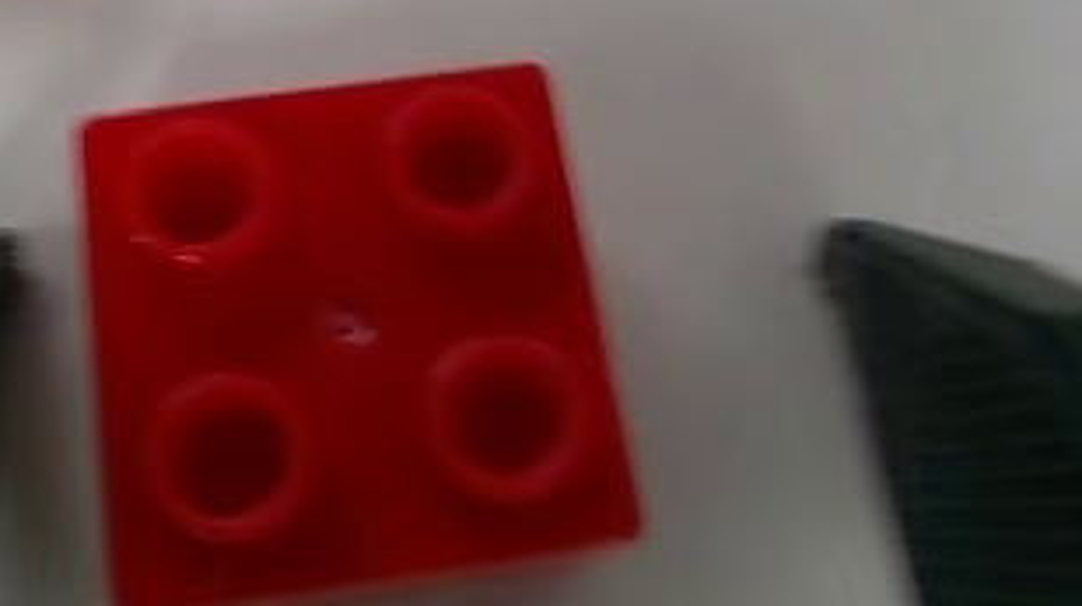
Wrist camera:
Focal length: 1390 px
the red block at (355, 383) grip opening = 32 millimeters
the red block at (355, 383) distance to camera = 85 millimeters
